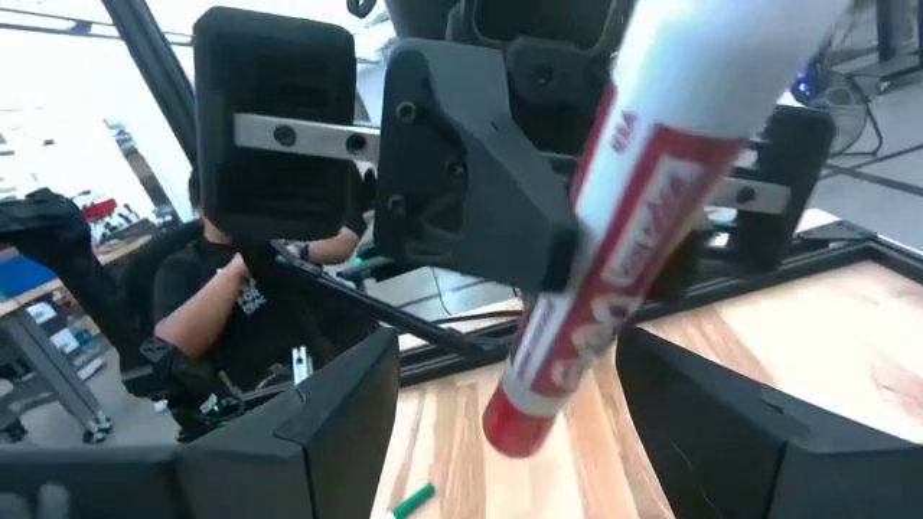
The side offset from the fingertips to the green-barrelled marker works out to 49 mm left.
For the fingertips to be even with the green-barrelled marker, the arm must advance 260 mm.
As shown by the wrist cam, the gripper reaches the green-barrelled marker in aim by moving down.
